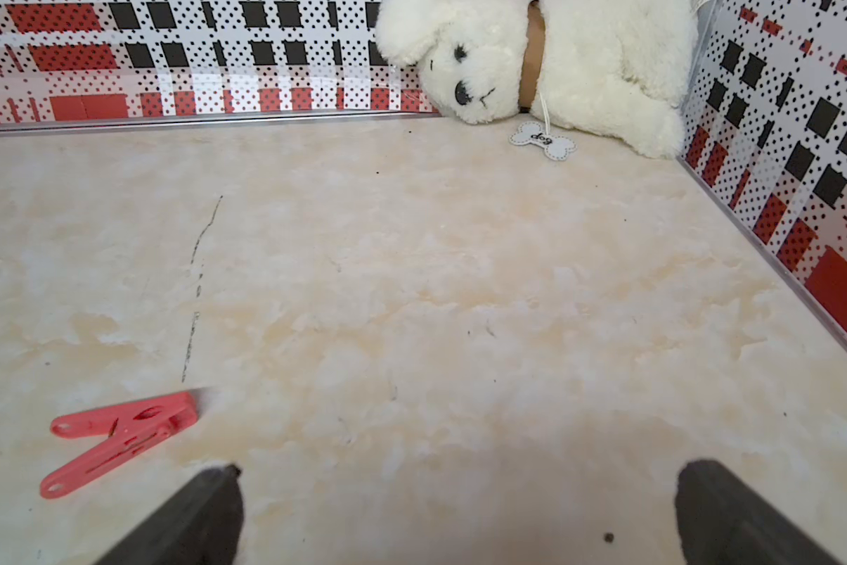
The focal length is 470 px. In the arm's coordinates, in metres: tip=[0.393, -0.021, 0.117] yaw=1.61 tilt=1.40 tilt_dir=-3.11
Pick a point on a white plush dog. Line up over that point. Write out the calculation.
White plush dog: at (549, 51)
Where the gripper would land: below the image
Gap right in the image ≈ 0.078 m
Gap up in the image ≈ 0.364 m
Image right, in the arm's axes = (cos(yaw), sin(yaw)) = (cos(1.61), sin(1.61)) = (-0.039, 0.999)
Image up, in the arm's axes = (-sin(yaw), cos(yaw)) = (-0.999, -0.039)
Move = gap right × image right + gap up × image up = 0.078 × (-0.039, 0.999) + 0.364 × (-0.999, -0.039) = (-0.367, 0.064) m
Target = tip + move = (0.393, -0.021) + (-0.367, 0.064) = (0.026, 0.043) m
Length of the move = √((-0.367)² + 0.064²) = 0.373 m
Lined up already (within 0.02 m)? 0.373 ≥ 0.02, so no
